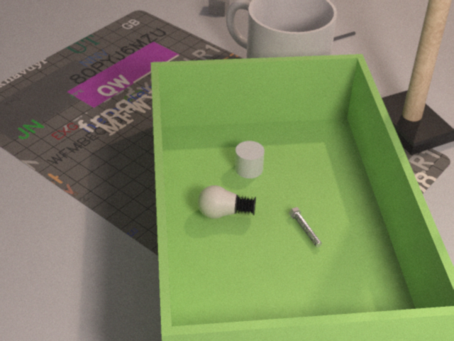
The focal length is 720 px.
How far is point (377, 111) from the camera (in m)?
0.62
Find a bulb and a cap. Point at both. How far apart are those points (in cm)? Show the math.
Bulb: at (223, 202), depth ~ 60.1 cm
Cap: at (249, 159), depth ~ 64.0 cm
Offset across the image ~ 4.3 cm
Depth offset = 64.0 - 60.1 = 3.9 cm
Total distance = sqrt(offset across the image**2 + depth offset**2) = sqrt(4.3**2 + 3.9**2) = 5.8 cm
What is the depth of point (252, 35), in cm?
72.5
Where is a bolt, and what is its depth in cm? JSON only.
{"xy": [305, 226], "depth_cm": 60.4}
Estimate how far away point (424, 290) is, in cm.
53.0
